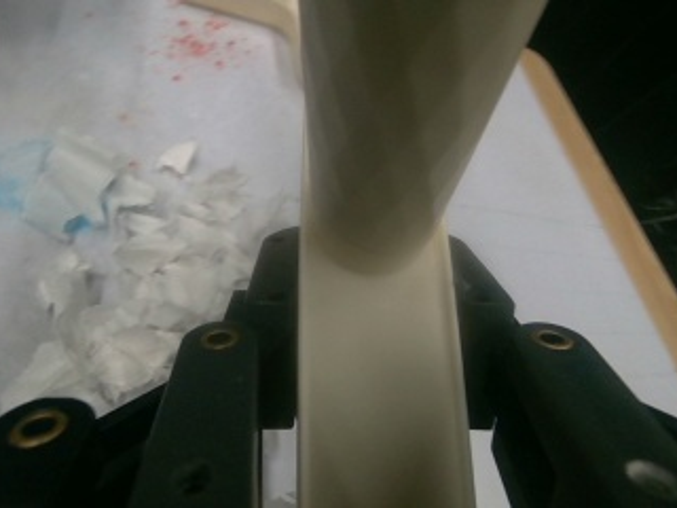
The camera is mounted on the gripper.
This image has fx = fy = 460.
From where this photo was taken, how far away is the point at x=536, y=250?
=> 323 mm
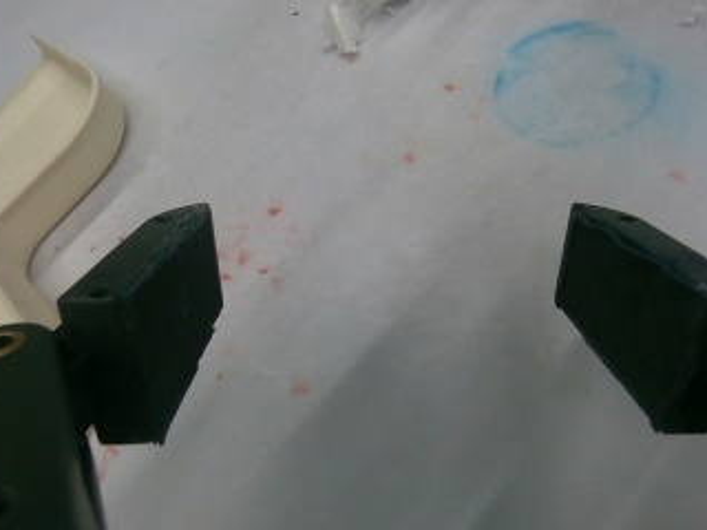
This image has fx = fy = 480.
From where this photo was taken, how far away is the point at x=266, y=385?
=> 129 mm
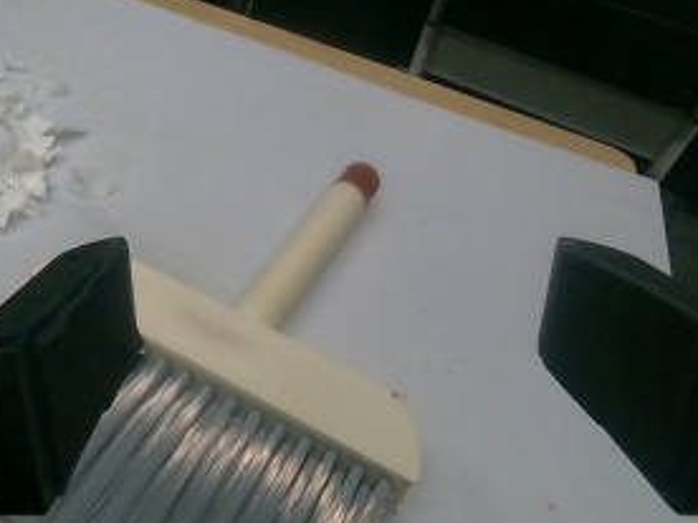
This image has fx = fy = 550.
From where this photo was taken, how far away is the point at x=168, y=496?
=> 166 mm
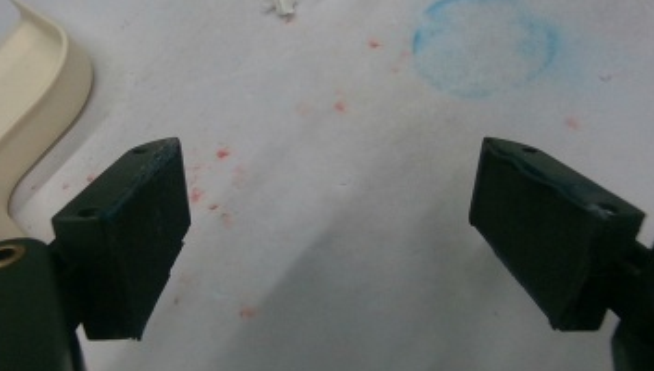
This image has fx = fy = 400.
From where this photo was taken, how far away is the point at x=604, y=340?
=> 95 mm
